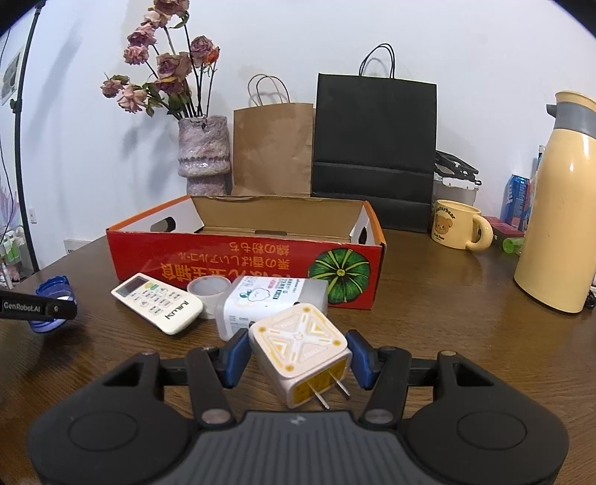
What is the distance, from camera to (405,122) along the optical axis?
46.8 cm

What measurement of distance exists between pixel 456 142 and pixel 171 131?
0.778 metres

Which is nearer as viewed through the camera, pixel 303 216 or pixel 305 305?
pixel 305 305

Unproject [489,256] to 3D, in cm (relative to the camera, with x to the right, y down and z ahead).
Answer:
(36.2, -2.4, 43.6)

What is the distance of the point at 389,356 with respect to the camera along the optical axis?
0.310ft

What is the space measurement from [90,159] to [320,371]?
3.745 ft

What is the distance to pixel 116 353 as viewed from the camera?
195 mm

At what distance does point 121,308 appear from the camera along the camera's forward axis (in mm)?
256

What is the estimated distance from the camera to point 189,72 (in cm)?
45.5

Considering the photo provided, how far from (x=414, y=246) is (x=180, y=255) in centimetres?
38.0

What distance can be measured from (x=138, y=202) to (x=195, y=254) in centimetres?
71.3

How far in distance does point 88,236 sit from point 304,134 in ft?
3.213

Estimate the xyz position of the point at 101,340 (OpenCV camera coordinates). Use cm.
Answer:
(-18.7, 6.7, 20.7)

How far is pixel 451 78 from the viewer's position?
0.478 metres

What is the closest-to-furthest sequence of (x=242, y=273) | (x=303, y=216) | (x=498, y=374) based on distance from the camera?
(x=498, y=374) → (x=242, y=273) → (x=303, y=216)

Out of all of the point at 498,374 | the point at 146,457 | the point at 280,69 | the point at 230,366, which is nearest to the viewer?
the point at 146,457

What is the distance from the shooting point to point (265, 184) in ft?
2.042

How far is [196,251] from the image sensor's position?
272 millimetres

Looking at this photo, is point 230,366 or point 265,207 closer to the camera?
point 230,366

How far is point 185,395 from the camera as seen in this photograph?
6.53 inches

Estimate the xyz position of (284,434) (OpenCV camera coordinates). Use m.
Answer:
(-0.003, 0.034, 0.050)
